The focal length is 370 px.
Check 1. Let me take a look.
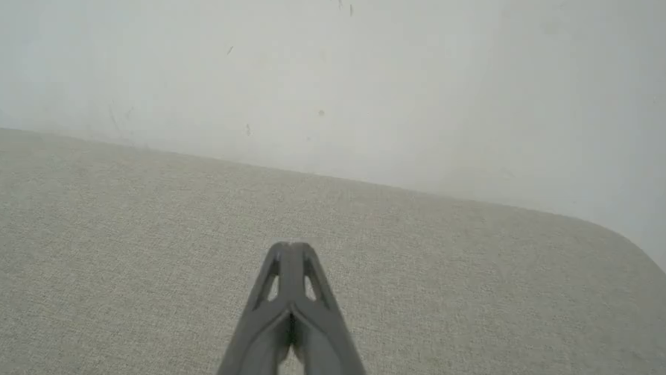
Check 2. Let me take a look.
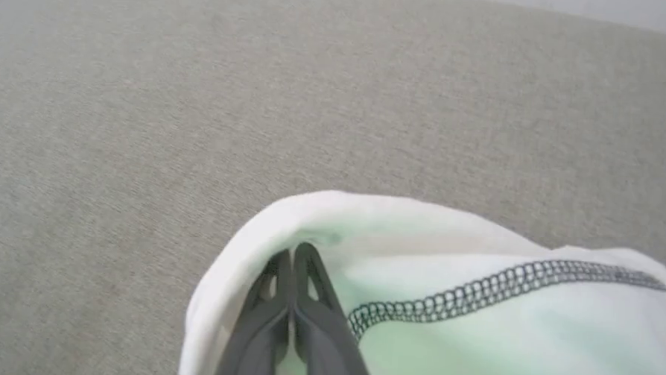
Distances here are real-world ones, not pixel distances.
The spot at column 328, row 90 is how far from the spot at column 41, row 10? 31.4 cm
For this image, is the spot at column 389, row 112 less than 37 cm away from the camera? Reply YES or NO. YES
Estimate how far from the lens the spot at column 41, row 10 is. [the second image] 32.8 cm
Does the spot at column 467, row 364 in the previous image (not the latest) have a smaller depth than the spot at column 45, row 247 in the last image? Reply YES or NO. NO
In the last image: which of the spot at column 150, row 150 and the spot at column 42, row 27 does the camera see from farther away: the spot at column 42, row 27
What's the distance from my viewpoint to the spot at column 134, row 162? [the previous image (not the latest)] 45.8 cm
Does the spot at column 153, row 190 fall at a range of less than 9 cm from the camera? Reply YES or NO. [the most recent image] NO
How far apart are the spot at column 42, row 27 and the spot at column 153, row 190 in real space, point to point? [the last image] 24.4 cm
